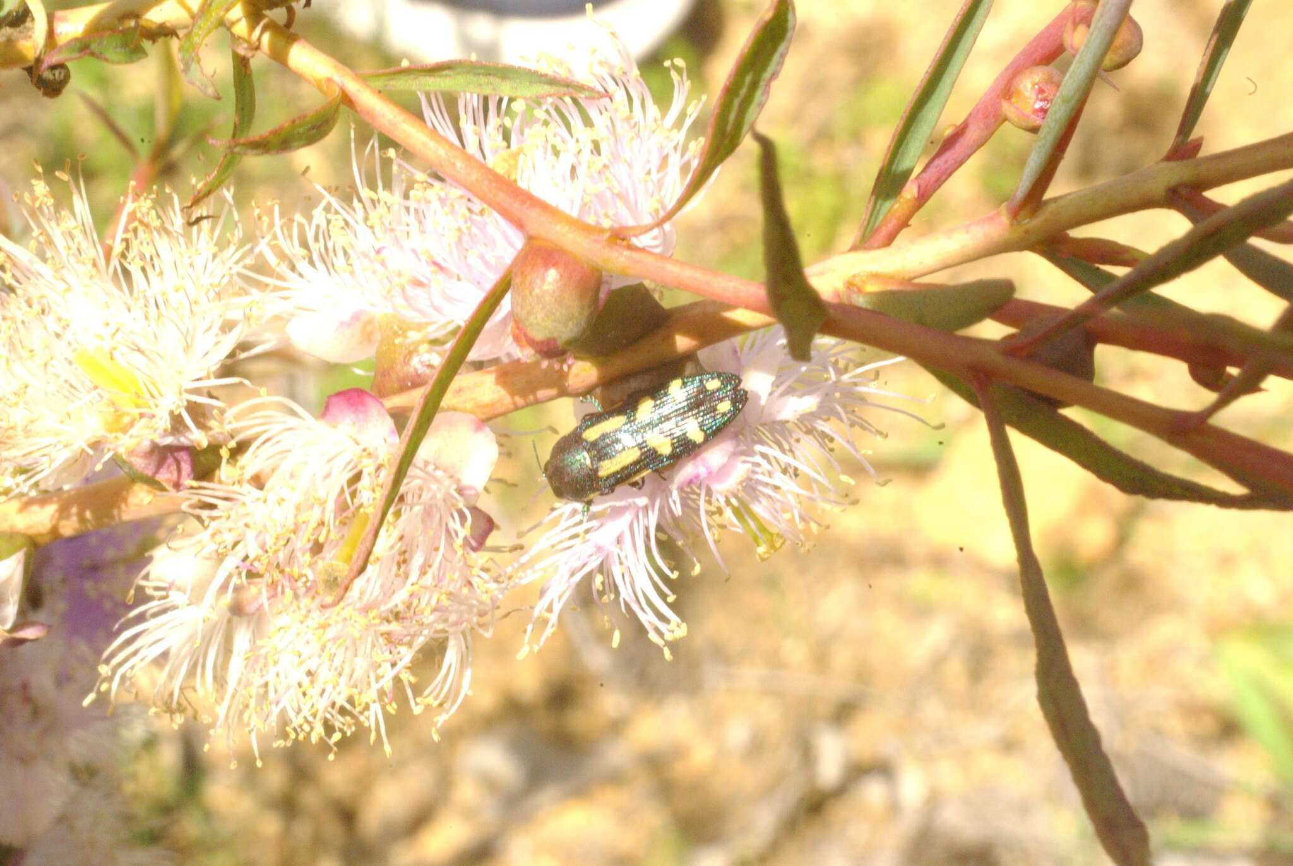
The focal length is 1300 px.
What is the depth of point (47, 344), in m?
0.088
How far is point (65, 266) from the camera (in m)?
0.090
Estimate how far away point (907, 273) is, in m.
0.074
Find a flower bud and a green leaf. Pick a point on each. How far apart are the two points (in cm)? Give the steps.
Flower bud: pixel (552, 298), depth: about 6.9 cm
Green leaf: pixel (1096, 451), depth: about 6.6 cm
Offset in the image plane: about 2.9 cm
Depth offset = 6.9 - 6.6 = 0.3 cm
Distance = sqrt(offset in the image plane^2 + depth offset^2) = sqrt(2.9^2 + 0.3^2) = 2.9 cm
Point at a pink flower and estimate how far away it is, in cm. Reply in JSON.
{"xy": [718, 483], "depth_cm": 8.7}
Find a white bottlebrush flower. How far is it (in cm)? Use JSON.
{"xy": [458, 230], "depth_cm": 8.7}
